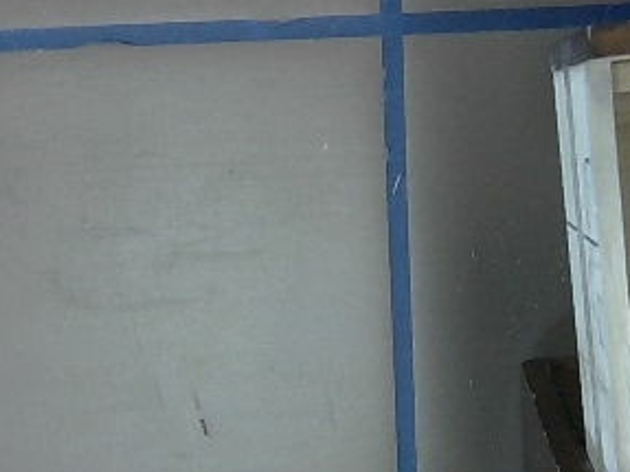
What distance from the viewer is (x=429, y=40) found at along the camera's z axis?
1.555ft

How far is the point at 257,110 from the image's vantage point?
19.18 inches

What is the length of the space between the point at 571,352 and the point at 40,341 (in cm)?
26.3

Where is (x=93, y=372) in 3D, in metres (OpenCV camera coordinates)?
(-0.110, 0.068, 0.519)

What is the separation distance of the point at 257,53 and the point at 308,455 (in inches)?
7.87

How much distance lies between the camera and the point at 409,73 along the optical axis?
478 millimetres

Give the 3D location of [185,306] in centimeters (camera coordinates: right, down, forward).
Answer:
(-6.3, 3.5, 50.9)

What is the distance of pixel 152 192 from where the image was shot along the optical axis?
0.499 m

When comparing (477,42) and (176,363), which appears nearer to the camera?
(477,42)

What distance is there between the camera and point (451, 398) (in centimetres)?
50.6

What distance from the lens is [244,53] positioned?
19.00 inches

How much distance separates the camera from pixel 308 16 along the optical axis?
47.7cm

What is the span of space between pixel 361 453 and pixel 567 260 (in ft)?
0.466

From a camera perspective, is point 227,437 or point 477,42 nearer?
point 477,42

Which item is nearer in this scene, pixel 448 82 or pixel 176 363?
pixel 448 82

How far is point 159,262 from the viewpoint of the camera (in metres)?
0.505

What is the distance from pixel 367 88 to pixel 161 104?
0.097 metres

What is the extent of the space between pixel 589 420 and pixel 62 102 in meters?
0.283

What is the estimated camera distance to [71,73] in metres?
0.492

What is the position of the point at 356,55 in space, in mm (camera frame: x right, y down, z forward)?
(19, -83, 478)

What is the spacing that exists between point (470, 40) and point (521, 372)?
0.162 metres
